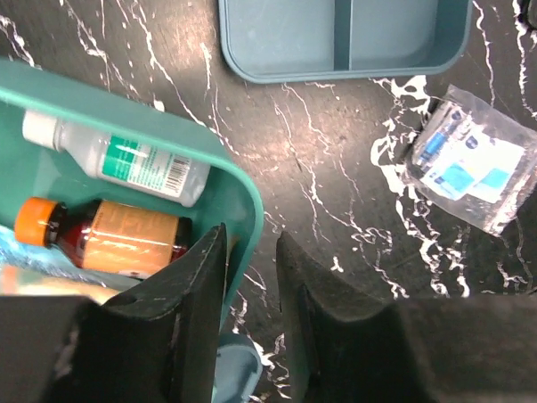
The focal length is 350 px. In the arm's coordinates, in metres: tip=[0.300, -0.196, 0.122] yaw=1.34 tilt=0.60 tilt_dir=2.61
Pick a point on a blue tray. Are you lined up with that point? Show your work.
Blue tray: pixel (293, 28)
Spot straight below the gripper: (250, 235)
Offset right in the image ≈ 0.047 m
Offset up in the image ≈ 0.096 m
Image right, in the arm's axes = (cos(yaw), sin(yaw)) = (cos(1.34), sin(1.34)) = (0.229, 0.973)
Image up, in the arm's axes = (-sin(yaw), cos(yaw)) = (-0.973, 0.229)
Move = offset right * image right + offset up * image up = 0.047 * (0.229, 0.973) + 0.096 * (-0.973, 0.229) = (-0.083, 0.068) m
Goal = tip + move = (0.300, -0.196) + (-0.083, 0.068) = (0.217, -0.128) m
Length of the move = sqrt((-0.083)^2 + 0.068^2) = 0.107 m
Lined up (within 0.02 m)? 0.107 >= 0.02, so no
